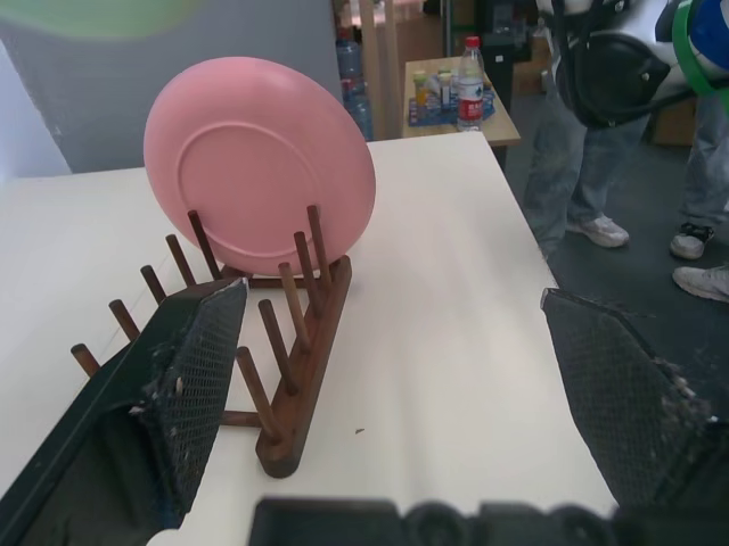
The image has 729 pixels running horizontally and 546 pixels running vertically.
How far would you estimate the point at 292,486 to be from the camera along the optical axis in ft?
0.868

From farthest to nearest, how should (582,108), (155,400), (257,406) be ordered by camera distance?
(582,108) → (257,406) → (155,400)

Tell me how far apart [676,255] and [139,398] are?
1717 mm

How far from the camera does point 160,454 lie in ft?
0.206

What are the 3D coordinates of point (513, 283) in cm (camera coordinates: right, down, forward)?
(12.5, 0.6, 37.5)

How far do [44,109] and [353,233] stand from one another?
0.712 m

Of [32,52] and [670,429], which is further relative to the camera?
[32,52]

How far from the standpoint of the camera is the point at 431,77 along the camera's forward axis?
1.259m

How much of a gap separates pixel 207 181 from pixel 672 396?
298 mm

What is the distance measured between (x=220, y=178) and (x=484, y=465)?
0.247 m

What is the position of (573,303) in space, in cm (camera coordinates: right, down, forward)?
(4.2, 0.5, 9.1)

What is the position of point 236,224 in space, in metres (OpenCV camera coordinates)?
(-0.092, -0.038, 0.326)

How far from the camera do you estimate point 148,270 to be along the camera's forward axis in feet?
0.974

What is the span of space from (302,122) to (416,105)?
1021 mm

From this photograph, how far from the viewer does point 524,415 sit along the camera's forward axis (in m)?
0.278

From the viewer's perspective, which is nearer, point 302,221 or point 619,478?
point 619,478

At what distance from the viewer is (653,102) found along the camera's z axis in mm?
278

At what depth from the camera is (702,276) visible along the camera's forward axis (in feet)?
4.237

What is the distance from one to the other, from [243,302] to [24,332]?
1.351 feet

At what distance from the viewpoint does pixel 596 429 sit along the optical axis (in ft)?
0.264

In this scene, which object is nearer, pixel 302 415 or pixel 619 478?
pixel 619 478

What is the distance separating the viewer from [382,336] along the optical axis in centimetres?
34.9

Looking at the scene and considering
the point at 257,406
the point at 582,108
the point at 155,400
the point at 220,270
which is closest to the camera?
the point at 155,400
